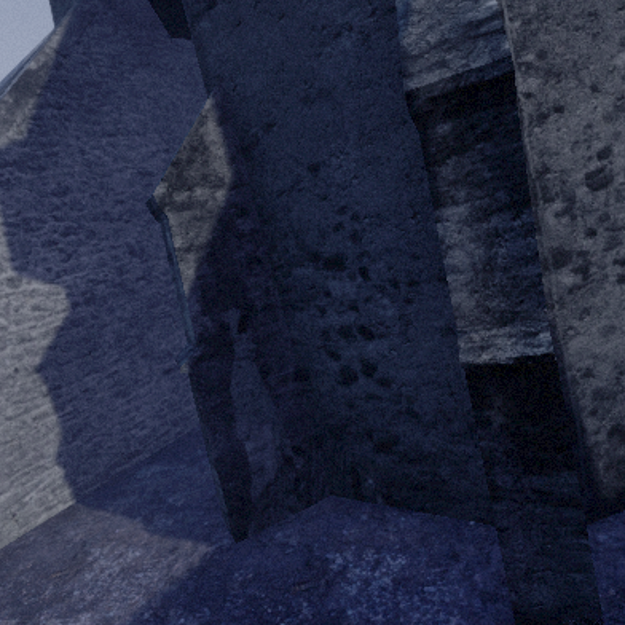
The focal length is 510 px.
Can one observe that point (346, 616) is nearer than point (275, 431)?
Yes

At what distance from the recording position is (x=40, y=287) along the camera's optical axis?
807 cm

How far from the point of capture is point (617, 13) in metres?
4.34

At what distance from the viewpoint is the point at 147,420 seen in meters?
9.42

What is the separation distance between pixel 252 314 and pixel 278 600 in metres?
2.96

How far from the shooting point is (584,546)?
3.59 metres

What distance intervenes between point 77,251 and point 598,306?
7.76m

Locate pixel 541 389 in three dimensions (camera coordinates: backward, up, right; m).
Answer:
(-3.48, -0.52, 1.55)

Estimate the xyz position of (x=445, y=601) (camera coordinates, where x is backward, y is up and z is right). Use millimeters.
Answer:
(-4386, -2486, 1141)

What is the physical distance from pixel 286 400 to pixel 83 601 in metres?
3.12

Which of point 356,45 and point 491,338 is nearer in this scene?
point 491,338

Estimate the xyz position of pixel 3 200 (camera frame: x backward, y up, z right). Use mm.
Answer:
(-7755, 1722, -4734)

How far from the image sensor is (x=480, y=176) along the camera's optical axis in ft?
11.4

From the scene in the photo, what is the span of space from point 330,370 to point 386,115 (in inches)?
111

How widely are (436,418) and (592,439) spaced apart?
1422 mm

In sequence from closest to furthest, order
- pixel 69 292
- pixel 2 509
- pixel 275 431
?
pixel 275 431 → pixel 2 509 → pixel 69 292

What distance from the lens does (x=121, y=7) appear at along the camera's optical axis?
988cm

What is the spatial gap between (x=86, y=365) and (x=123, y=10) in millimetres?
6916

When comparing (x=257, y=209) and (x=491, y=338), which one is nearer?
(x=491, y=338)

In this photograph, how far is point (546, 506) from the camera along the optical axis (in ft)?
11.9

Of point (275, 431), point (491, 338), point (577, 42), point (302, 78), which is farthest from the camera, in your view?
point (275, 431)

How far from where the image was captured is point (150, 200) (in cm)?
561

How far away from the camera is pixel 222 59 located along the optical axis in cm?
560
